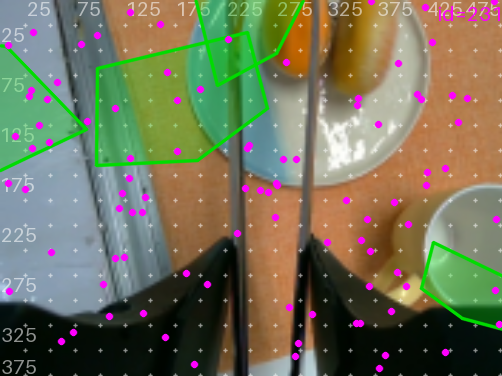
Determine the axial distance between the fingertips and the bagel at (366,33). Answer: about 165 mm
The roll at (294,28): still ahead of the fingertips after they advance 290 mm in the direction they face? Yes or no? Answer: no
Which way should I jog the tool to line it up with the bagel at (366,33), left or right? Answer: right
